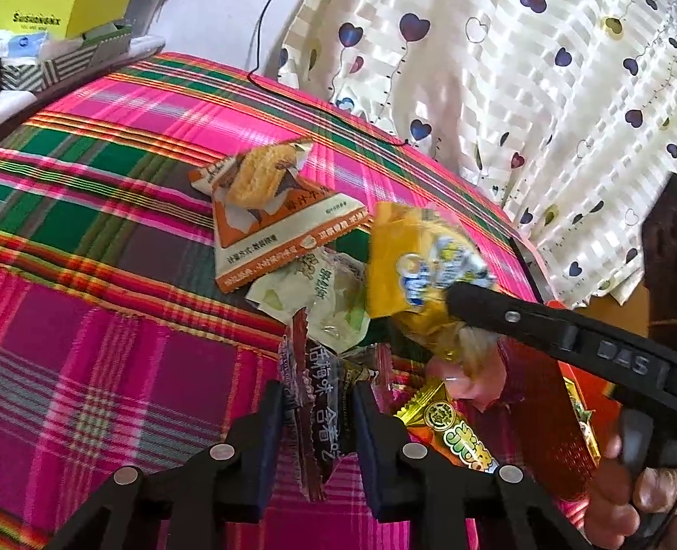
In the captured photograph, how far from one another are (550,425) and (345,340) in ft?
0.60

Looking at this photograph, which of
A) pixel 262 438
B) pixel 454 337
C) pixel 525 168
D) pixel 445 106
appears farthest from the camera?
pixel 525 168

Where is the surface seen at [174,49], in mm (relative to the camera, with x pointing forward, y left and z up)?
(499, 333, 502)

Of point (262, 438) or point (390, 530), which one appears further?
point (390, 530)

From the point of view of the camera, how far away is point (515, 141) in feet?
2.13

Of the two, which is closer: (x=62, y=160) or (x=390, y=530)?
(x=390, y=530)

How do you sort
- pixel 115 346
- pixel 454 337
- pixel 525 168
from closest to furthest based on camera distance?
1. pixel 115 346
2. pixel 454 337
3. pixel 525 168

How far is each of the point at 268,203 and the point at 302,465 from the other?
12.5cm

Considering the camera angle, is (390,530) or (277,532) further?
(390,530)

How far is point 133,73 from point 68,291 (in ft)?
1.13

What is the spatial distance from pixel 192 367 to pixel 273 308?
49mm

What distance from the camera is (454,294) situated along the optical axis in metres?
0.15

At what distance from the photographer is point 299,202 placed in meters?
0.17

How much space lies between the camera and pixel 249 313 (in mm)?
162

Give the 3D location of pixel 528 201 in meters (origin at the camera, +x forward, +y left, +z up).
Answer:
(0.760, -0.524, 0.214)

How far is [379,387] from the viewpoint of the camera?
0.12 metres

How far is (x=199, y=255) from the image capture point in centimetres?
16.8

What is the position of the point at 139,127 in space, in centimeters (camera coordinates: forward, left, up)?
(21.5, 16.5, 13.2)

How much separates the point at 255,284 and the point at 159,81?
0.33 m

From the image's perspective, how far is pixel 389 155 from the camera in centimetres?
45.8

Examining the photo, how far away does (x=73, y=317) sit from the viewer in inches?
4.24

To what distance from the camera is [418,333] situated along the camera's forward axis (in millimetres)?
163

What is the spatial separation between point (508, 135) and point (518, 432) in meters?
0.66
